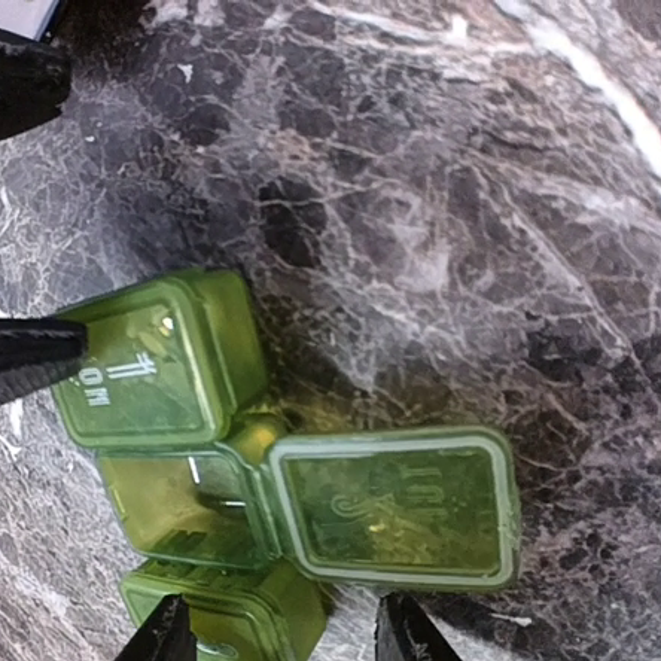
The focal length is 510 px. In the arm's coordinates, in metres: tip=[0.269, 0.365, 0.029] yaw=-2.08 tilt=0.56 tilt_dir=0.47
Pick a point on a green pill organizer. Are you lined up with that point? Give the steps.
Green pill organizer: pixel (258, 621)
Going straight down, the gripper lands at: (286, 617)
Offset right in the image ≈ -0.002 m
Offset up in the image ≈ 0.005 m
Image right, in the arm's axes = (cos(yaw), sin(yaw)) = (cos(-2.08), sin(-2.08)) = (-0.487, -0.873)
Image up, in the arm's axes = (-sin(yaw), cos(yaw)) = (0.873, -0.487)
Move = offset right × image right + offset up × image up = -0.002 × (-0.487, -0.873) + 0.005 × (0.873, -0.487) = (0.005, -0.001) m
New position = tip + move = (0.269, 0.365) + (0.005, -0.001) = (0.274, 0.364) m
Distance to move = √(0.005² + (-0.001)²) = 0.005 m
Lined up (within 0.02 m)? 0.005 < 0.02, so yes
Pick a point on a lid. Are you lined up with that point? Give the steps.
Lid: pixel (413, 506)
Going straight down, the gripper lands at: (286, 617)
Offset right in the image ≈ 0.024 m
Offset up in the image ≈ 0.032 m
Image right, in the arm's axes = (cos(yaw), sin(yaw)) = (cos(-2.08), sin(-2.08)) = (-0.487, -0.873)
Image up, in the arm's axes = (-sin(yaw), cos(yaw)) = (0.873, -0.487)
Move = offset right × image right + offset up × image up = 0.024 × (-0.487, -0.873) + 0.032 × (0.873, -0.487) = (0.016, -0.037) m
New position = tip + move = (0.269, 0.365) + (0.016, -0.037) = (0.285, 0.328) m
Distance to move = √(0.016² + (-0.037)²) = 0.040 m
Lined up (within 0.02 m)? 0.040 ≥ 0.02, so no
